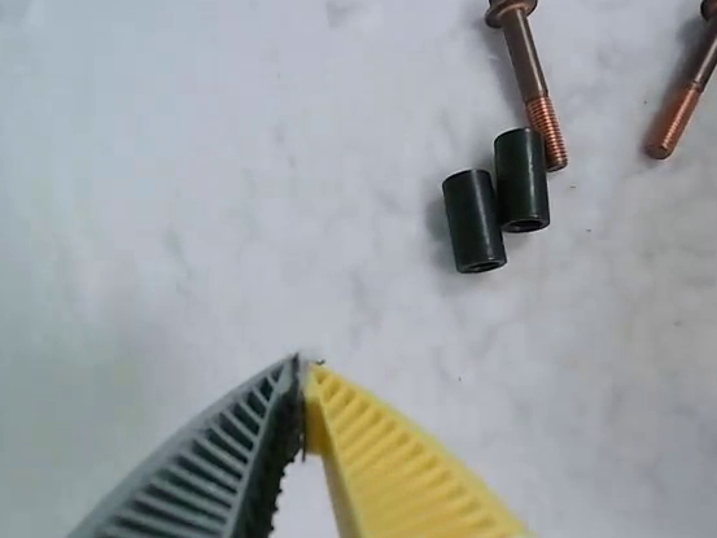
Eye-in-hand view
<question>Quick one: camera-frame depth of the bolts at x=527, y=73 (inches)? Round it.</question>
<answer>9 in</answer>
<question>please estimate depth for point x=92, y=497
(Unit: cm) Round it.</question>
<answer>20 cm</answer>
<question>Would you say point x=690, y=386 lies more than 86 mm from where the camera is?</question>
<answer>Yes</answer>
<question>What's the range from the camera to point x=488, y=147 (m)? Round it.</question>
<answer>0.23 m</answer>
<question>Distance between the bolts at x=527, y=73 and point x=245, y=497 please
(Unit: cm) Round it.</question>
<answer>19 cm</answer>
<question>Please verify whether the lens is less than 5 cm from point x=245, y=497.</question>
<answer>No</answer>
